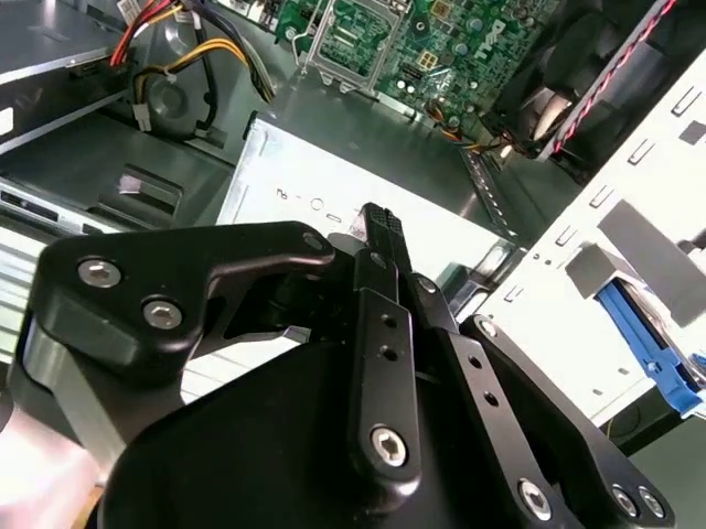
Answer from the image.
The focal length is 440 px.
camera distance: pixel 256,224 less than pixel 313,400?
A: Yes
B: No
B
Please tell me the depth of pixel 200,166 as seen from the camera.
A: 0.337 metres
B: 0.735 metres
A
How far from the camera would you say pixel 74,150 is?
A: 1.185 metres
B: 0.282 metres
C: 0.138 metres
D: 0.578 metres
B
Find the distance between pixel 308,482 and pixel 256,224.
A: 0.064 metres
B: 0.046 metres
A
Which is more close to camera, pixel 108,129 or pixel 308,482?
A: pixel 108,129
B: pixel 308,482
B
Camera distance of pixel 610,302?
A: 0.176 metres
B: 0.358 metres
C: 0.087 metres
B
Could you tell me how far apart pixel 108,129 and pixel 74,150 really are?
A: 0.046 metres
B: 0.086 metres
A
